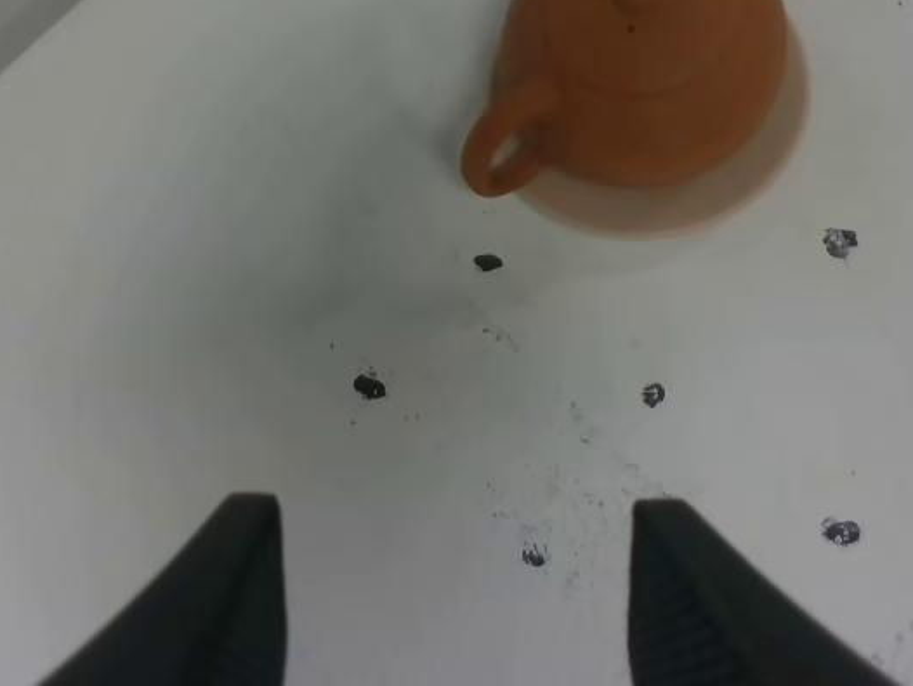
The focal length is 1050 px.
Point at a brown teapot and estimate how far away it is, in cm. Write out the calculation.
Pixel: (641, 59)
Endpoints: (499, 51), (785, 35)
Size in the image = sqrt((785 - 499)**2 + (51 - 35)**2) = 286 px
True size ~ 9.1 cm
Depth = focal length * true size / size in the image = 1050 * 9.1 / 286 = 33.4 cm
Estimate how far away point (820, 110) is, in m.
0.364
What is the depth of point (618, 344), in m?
0.354
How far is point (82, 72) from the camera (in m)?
0.444
